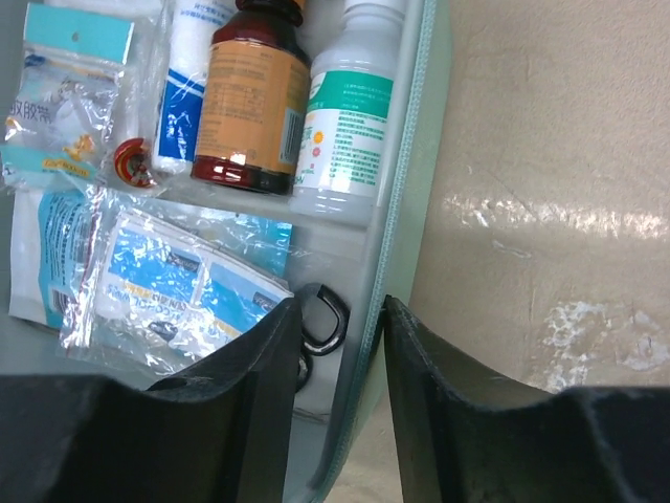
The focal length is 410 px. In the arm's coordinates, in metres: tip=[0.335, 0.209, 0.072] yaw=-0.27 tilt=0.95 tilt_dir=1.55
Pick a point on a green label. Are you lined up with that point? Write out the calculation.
Green label: pixel (354, 91)
Going straight down, the gripper lands at: (378, 297)
Offset right in the picture ≈ 0.003 m
Offset up in the picture ≈ 0.084 m
Picture right, in the arm's axes = (cos(yaw), sin(yaw)) = (cos(-0.27), sin(-0.27)) = (0.964, -0.267)
Picture up, in the arm's axes = (-sin(yaw), cos(yaw)) = (0.267, 0.964)
Move = offset right × picture right + offset up × picture up = 0.003 × (0.964, -0.267) + 0.084 × (0.267, 0.964) = (0.025, 0.080) m
Target = tip + move = (0.335, 0.209) + (0.025, 0.080) = (0.360, 0.289) m
Length of the move = √(0.025² + 0.080²) = 0.084 m
Lined up (within 0.02 m)? 0.084 ≥ 0.02, so no
